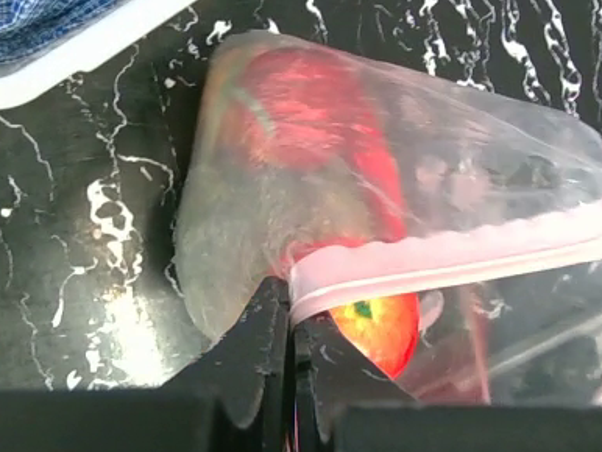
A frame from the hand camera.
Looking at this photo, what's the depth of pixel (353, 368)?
9 centimeters or so.
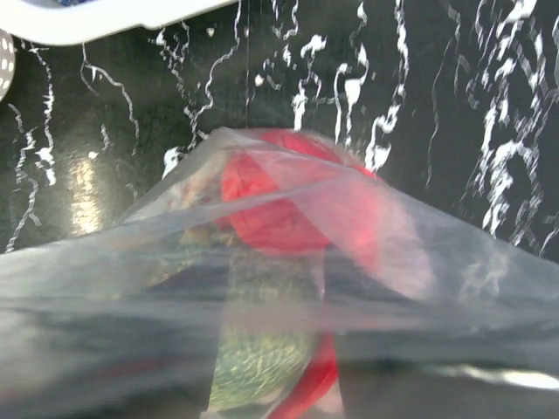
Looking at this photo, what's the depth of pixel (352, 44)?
28 centimeters or so.
